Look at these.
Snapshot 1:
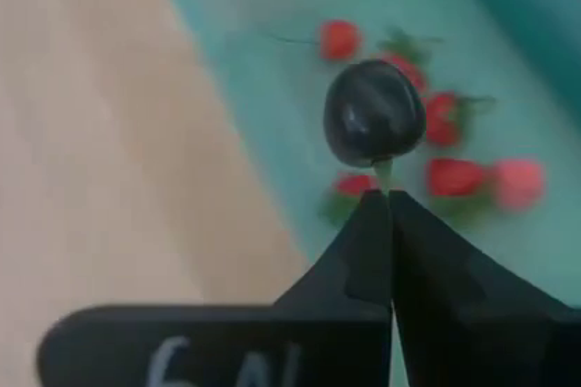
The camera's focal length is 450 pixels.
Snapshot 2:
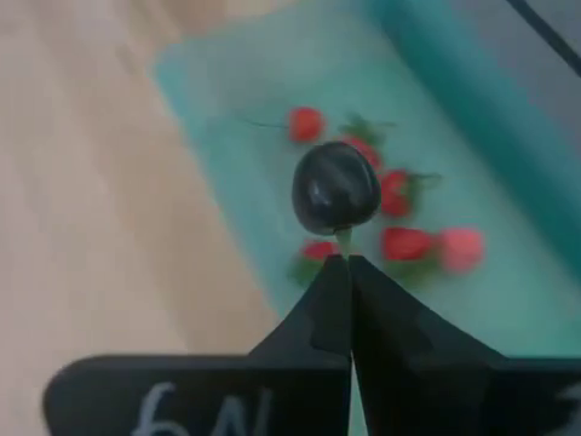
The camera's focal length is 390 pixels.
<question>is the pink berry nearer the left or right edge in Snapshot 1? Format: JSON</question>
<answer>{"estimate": "right"}</answer>
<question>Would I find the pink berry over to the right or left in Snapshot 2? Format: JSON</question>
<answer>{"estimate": "right"}</answer>
